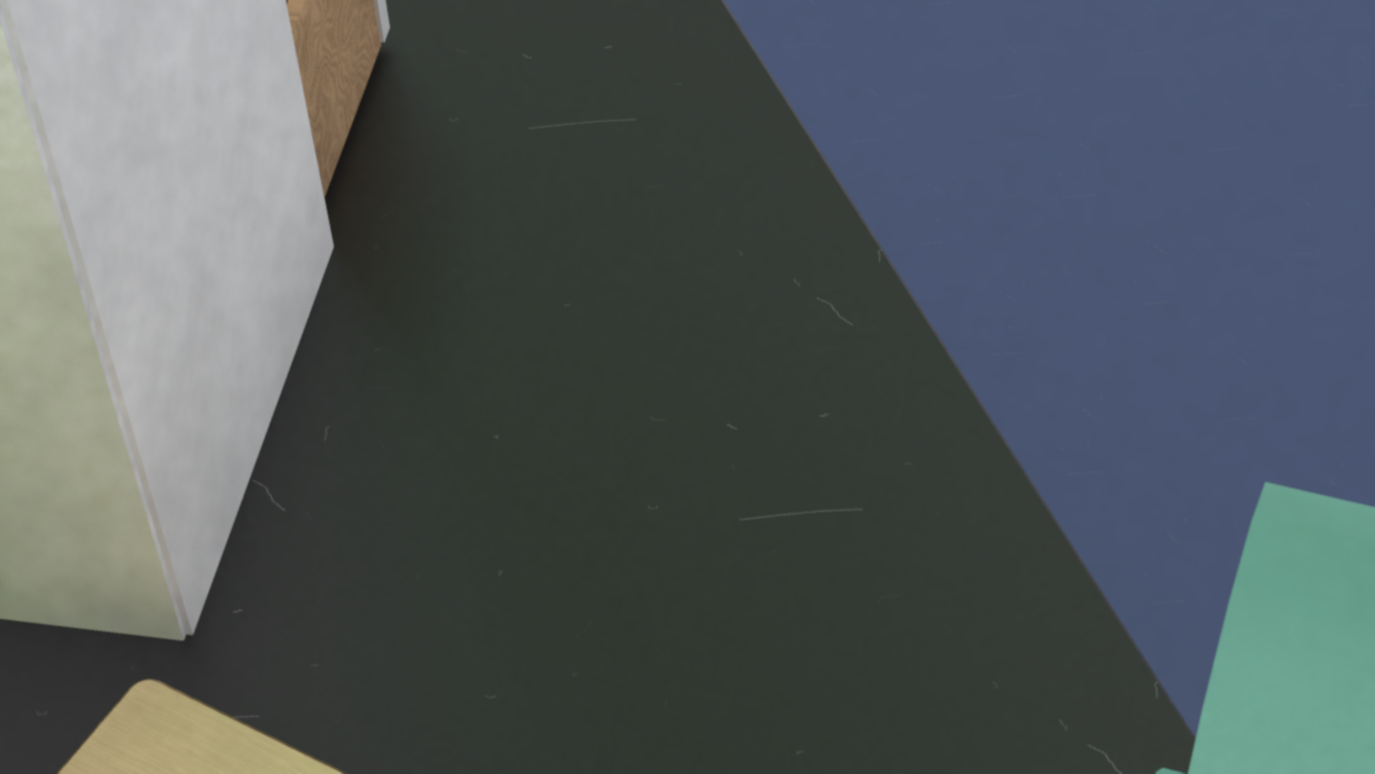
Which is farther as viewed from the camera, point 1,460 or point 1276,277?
point 1276,277

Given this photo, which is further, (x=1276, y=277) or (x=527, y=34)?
(x=1276, y=277)

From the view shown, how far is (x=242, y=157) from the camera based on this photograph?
121.8 centimetres

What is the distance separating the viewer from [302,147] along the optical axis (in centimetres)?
130.6

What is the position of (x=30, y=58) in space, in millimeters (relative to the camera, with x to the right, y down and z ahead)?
(-230, -115, 974)

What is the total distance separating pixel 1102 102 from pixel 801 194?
4.806 ft

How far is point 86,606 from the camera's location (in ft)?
3.968

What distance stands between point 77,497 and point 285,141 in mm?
214

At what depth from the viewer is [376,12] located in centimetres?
144.8

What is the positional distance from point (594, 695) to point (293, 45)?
333 millimetres

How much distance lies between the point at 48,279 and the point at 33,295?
0.50 inches

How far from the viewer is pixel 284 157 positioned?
1279mm

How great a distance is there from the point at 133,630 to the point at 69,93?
29.6cm

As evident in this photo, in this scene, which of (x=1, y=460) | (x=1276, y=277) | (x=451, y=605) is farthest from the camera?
(x=1276, y=277)

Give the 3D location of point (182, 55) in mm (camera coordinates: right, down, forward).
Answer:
(-205, -135, 1128)

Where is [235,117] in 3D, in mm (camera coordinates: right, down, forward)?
(-196, -117, 1203)

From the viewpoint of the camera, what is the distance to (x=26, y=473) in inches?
45.06

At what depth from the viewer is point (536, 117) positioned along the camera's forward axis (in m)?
1.431

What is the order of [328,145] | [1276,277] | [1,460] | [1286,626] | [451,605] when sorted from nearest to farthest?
[1286,626]
[1,460]
[451,605]
[328,145]
[1276,277]

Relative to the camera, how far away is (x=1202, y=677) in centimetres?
232.0

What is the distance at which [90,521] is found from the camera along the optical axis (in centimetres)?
116.1

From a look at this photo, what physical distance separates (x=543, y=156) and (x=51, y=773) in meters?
0.417
